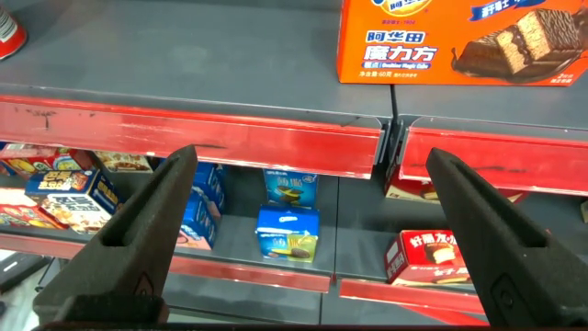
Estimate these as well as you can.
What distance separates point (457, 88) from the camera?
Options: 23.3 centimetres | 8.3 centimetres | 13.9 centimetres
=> 23.3 centimetres
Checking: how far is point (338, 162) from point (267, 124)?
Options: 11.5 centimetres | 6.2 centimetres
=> 6.2 centimetres
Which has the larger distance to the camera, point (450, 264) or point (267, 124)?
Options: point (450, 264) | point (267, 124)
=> point (450, 264)
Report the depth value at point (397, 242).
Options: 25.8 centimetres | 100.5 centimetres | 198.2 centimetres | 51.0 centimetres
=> 51.0 centimetres
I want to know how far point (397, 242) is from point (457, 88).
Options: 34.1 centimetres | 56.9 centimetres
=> 34.1 centimetres
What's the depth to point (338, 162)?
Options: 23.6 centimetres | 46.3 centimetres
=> 23.6 centimetres
